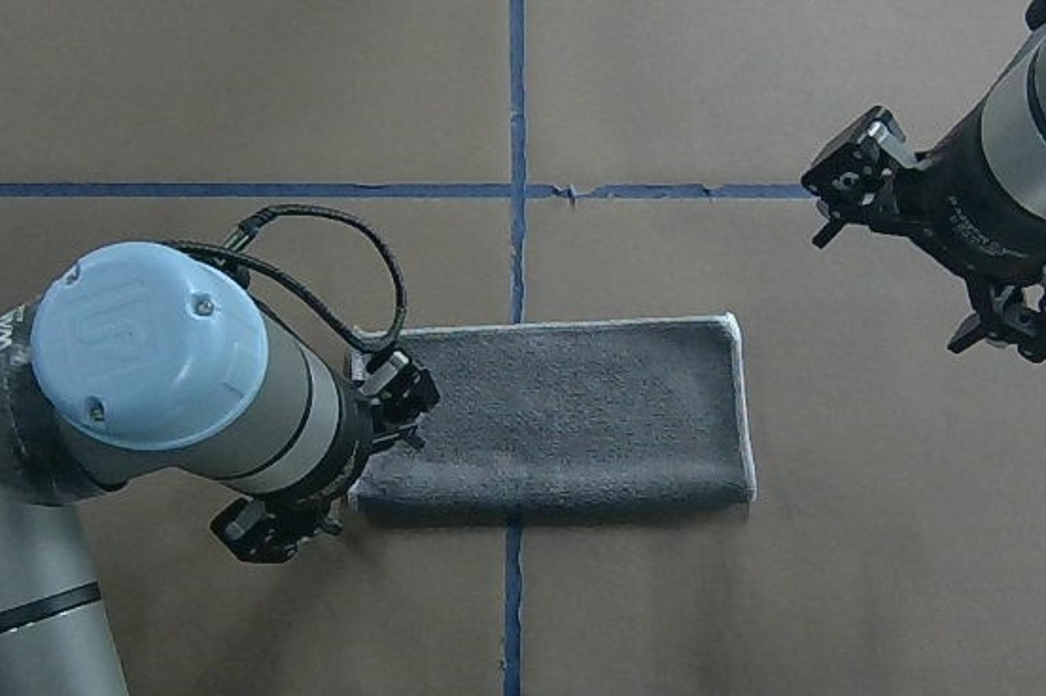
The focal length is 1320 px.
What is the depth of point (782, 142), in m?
0.91
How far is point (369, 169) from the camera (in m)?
0.90
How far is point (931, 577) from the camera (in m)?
0.81
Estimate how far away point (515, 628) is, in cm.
79.5
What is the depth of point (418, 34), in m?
0.94
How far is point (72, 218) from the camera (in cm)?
88.7
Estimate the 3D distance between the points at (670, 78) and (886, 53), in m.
0.15
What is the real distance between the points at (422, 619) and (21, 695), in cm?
31.6
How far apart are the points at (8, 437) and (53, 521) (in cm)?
4.2
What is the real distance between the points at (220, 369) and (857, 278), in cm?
51.0
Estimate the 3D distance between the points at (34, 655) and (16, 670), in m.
0.008
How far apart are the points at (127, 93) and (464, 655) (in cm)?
45.6
